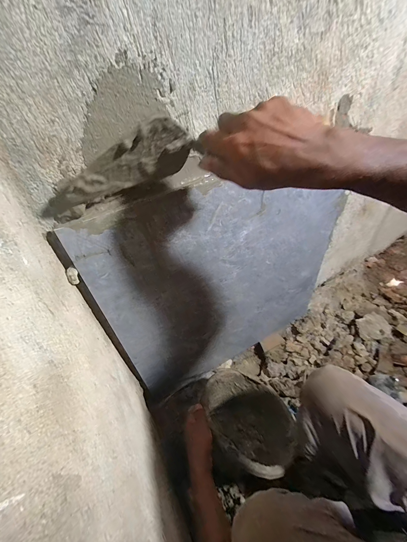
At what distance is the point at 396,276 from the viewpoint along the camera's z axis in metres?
1.08

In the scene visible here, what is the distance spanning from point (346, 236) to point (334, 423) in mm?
562

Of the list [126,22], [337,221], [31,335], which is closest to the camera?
[31,335]

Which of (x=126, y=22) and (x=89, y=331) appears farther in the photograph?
(x=89, y=331)

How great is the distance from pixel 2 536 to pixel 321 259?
79.2cm

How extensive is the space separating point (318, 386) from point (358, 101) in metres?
0.55

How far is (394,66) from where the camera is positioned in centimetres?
46.2

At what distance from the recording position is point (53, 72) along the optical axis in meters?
0.24

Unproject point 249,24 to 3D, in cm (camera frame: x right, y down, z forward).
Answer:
(5.8, -31.5, 30.5)

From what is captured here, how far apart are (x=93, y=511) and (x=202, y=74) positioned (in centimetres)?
45.1

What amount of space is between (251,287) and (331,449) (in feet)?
1.14

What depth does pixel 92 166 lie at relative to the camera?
0.26m

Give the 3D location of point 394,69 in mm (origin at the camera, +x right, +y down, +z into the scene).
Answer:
(372, -394, 466)

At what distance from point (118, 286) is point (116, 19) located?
1.080ft

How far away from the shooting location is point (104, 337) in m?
0.44

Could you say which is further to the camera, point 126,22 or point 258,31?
point 258,31

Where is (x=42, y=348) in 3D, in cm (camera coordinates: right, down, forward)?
(-12.8, 6.1, 18.9)

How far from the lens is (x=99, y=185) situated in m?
0.29

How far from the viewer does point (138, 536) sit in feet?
0.73

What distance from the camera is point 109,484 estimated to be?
0.21 meters

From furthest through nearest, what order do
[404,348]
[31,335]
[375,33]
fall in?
[404,348], [375,33], [31,335]

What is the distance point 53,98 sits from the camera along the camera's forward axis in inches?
9.97

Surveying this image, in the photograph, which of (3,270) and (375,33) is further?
(375,33)
